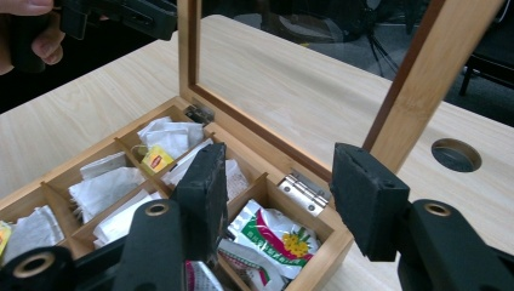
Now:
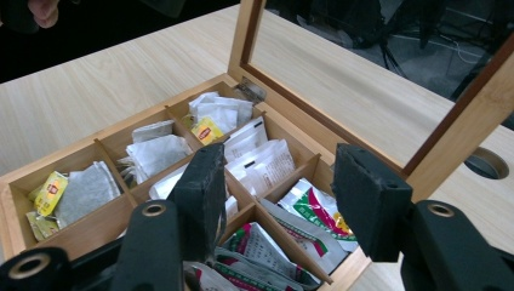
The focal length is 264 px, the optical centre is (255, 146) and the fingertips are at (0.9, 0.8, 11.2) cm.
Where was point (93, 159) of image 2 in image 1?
[36, 205]
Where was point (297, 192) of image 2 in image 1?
[245, 215]
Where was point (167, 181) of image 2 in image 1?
[114, 218]
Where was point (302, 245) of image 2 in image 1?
[249, 273]
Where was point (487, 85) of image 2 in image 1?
[401, 93]
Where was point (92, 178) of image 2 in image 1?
[34, 226]
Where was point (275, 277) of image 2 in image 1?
out of view
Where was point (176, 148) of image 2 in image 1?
[126, 181]
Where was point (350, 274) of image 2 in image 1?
out of view
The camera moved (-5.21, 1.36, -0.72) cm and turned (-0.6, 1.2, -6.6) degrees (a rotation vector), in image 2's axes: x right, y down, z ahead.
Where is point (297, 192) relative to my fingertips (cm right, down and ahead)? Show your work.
Match in image 1: (245, 215)
Lens distortion: small
With the camera's turn undone = (245, 215) rotated by (0.6, -1.2, 6.6) degrees = (232, 210)
Shift in x = 232 - 297 = -65 px
Pixels from centre = 232 - 255 = -23 px
Depth = (focal length * move right - pixels from centre * move ahead) / shift = (264 * (-5.21) - (-23) * (-0.72)) / (-65) = (-1375.44 - 16.56) / (-65) = -1392 / (-65) = 21.4 cm
Right of the camera = (x - centre x) * depth / focal length = (297 - 255) * 21.4 / 264 = 3.4 cm
Down from the camera = (y - centre y) * depth / focal length = (192 - 146) * 21.4 / 264 = 3.7 cm
Offset = (right, down, depth) - fingertips = (3.4, 3.7, 21.4) - (0.9, 0.8, 11.2) = (2.5, 2.9, 10.2) cm
If I closed now, would that point be between the fingertips? no
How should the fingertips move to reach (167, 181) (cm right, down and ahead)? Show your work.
Match in image 1: (114, 218)
Lens distortion: small
With the camera's turn undone = (114, 218) rotated by (0.6, -1.2, 6.6) degrees = (100, 199)
Shift in x = 100 - 167 = -67 px
Pixels from centre = 100 - 255 = -155 px
Depth = (focal length * move right - pixels from centre * move ahead) / shift = (264 * (-5.21) - (-155) * (-0.72)) / (-67) = (-1375.44 - 111.6) / (-67) = -1487.04 / (-67) = 22.2 cm
Right of the camera = (x - centre x) * depth / focal length = (167 - 255) * 22.2 / 264 = -7.4 cm
Down from the camera = (y - centre y) * depth / focal length = (181 - 146) * 22.2 / 264 = 2.9 cm
Offset = (right, down, depth) - fingertips = (-7.4, 2.9, 22.2) - (0.9, 0.8, 11.2) = (-8.3, 2.1, 11.0) cm
If I closed now, would that point be between the fingertips? no
